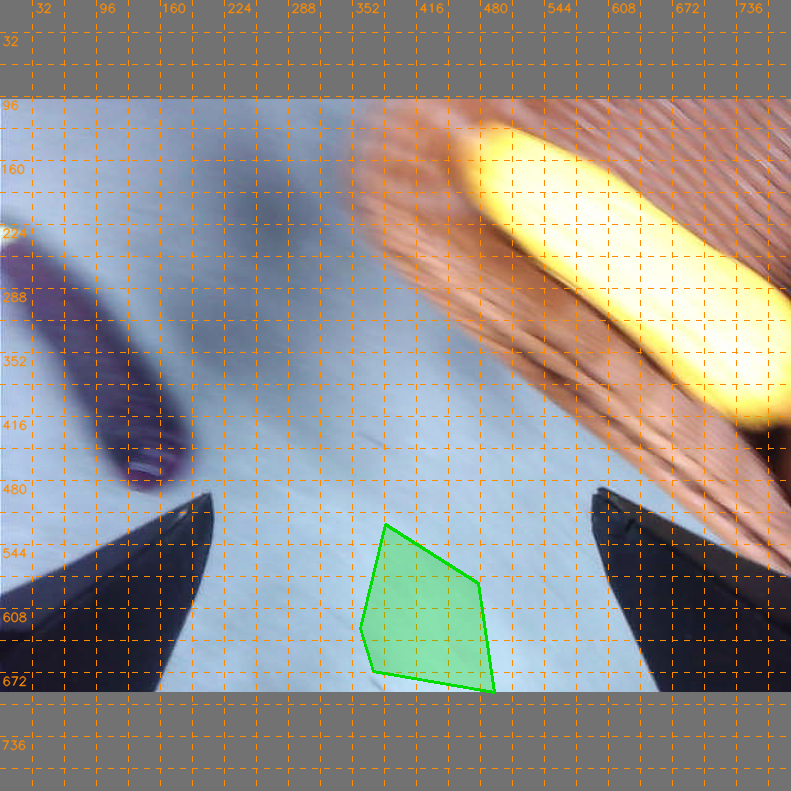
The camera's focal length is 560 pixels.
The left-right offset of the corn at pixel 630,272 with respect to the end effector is 0.08 m right.
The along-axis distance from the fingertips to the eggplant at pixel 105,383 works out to 0.14 m.
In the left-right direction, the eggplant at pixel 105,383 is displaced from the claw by 0.14 m left.
